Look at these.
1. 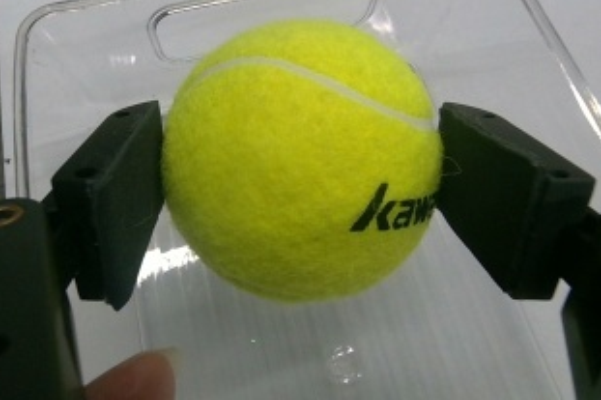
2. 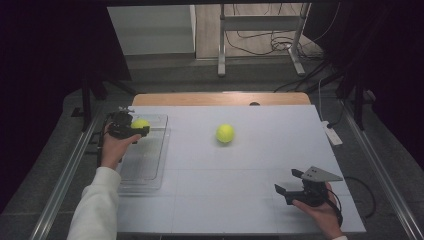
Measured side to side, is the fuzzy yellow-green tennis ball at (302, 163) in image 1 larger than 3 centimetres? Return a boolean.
true
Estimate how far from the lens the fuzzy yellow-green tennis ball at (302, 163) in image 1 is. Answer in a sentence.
The distance from the camera to the fuzzy yellow-green tennis ball at (302, 163) in image 1 is 6.6 centimetres.
